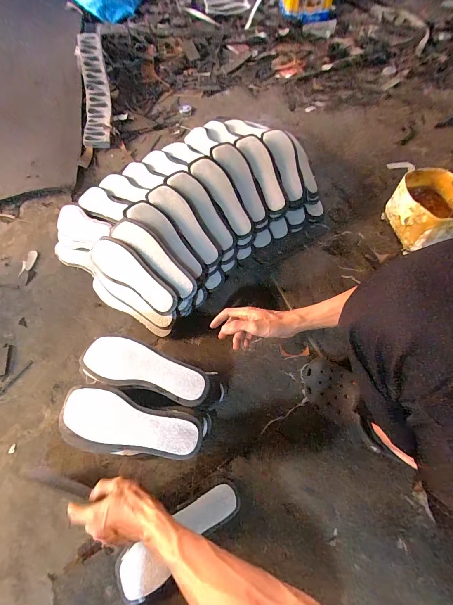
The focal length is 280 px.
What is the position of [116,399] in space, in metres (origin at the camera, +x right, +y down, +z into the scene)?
(-0.186, 0.163, 0.464)

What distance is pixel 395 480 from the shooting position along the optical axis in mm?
517

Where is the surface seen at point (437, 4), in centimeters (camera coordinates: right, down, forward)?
(107.3, -151.7, 144.3)

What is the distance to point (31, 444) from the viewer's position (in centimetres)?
58.2

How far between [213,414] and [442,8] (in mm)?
2235

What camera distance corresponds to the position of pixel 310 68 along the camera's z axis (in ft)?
4.568

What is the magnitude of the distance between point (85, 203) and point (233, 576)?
32.76 inches

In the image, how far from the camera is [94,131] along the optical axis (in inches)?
39.70

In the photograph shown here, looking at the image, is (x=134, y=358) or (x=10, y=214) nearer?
(x=134, y=358)

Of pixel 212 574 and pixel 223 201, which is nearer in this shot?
pixel 212 574

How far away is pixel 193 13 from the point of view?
1408 millimetres

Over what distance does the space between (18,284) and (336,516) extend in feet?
3.026

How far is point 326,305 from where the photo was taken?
0.508 metres

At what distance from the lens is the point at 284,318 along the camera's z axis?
53.1 cm

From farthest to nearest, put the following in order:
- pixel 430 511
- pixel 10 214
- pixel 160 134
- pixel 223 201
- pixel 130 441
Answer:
pixel 160 134 → pixel 10 214 → pixel 223 201 → pixel 430 511 → pixel 130 441

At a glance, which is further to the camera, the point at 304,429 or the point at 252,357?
the point at 252,357

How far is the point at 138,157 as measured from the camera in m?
1.073

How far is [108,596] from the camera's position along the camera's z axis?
1.502 feet

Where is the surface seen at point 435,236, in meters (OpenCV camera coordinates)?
(0.517, -0.166, 0.711)

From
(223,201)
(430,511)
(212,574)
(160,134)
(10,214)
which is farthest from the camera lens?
(160,134)

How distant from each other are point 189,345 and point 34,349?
0.390m

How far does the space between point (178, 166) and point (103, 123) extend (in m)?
0.524

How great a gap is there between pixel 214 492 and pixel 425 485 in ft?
1.220
